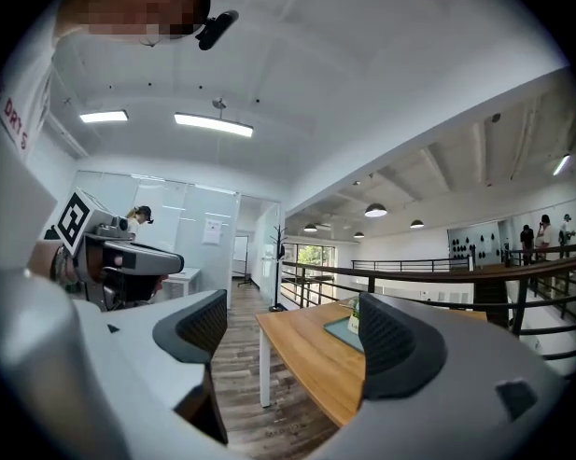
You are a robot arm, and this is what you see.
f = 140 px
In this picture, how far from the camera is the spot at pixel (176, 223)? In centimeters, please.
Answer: The camera is 229.9 centimeters from the spot at pixel (176, 223).
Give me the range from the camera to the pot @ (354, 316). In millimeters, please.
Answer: Estimated at 561 millimeters.
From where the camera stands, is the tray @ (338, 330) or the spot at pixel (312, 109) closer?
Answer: The nearer one is the tray @ (338, 330).
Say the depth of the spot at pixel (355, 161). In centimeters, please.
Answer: Around 153.3 centimeters.
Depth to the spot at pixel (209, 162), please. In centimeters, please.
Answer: It's roughly 268.0 centimeters from the lens.
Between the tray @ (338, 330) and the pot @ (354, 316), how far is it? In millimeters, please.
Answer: I'd say 104 millimeters.
